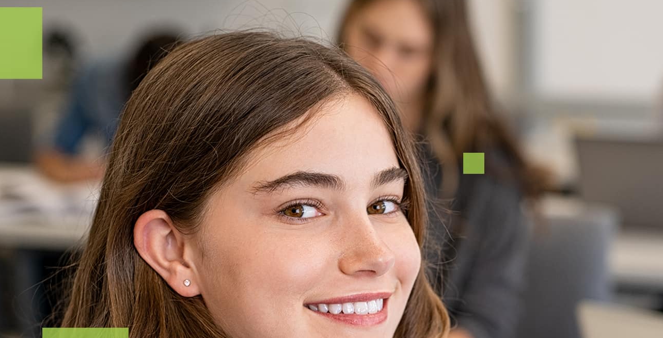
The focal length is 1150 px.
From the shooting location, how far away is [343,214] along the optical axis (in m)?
0.74

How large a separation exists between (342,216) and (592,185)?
2308 millimetres

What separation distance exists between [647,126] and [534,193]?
3133 mm

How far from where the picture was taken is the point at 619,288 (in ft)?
8.82

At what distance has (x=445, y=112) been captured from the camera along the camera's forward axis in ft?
6.14

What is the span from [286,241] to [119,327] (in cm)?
13

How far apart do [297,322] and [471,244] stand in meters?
1.24

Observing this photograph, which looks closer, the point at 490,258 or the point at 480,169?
the point at 480,169

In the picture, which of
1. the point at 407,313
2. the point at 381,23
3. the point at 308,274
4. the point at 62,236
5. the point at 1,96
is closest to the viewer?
the point at 308,274

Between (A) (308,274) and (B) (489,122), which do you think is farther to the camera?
(B) (489,122)

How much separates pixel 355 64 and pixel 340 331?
199mm

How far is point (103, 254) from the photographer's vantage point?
2.59 feet

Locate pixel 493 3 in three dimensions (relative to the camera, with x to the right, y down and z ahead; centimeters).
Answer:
(74, -75, 521)

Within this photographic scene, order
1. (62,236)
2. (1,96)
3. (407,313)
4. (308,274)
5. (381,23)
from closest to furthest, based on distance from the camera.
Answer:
(308,274)
(407,313)
(381,23)
(62,236)
(1,96)

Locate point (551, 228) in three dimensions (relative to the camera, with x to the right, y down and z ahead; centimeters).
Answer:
(42, 11, 218)

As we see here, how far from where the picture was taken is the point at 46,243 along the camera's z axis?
10.0ft

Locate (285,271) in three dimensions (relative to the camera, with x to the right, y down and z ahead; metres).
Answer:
(-0.03, 0.06, 0.73)

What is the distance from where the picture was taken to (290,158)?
736 mm

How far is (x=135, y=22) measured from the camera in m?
5.83

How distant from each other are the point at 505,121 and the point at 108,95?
222 centimetres

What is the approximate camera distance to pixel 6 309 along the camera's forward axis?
377 centimetres

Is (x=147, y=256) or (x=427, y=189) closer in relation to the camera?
(x=147, y=256)

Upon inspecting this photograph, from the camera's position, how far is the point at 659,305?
2.99m
